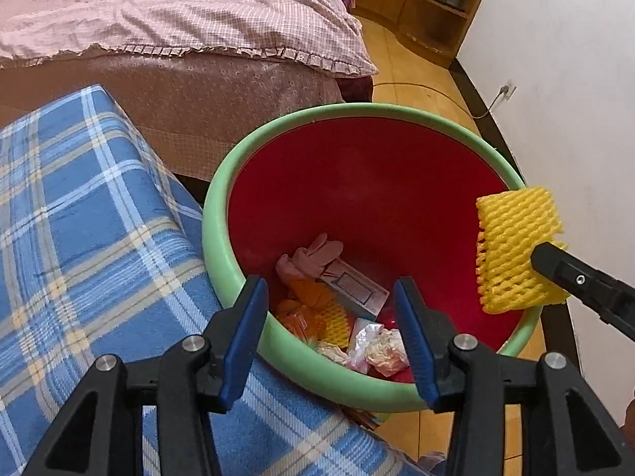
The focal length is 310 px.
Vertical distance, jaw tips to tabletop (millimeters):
43
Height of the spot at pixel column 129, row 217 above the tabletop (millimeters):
0
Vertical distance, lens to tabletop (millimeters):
162
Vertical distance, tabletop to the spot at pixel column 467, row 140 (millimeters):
30
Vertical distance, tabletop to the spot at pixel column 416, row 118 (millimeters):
25
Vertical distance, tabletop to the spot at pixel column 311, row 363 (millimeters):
25
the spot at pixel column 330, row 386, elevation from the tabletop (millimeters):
21
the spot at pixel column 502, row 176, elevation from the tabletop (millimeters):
28
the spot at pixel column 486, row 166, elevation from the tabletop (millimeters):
23
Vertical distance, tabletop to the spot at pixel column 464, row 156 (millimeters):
15
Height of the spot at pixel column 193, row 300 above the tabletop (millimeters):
0
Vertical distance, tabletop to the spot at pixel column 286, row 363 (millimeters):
20
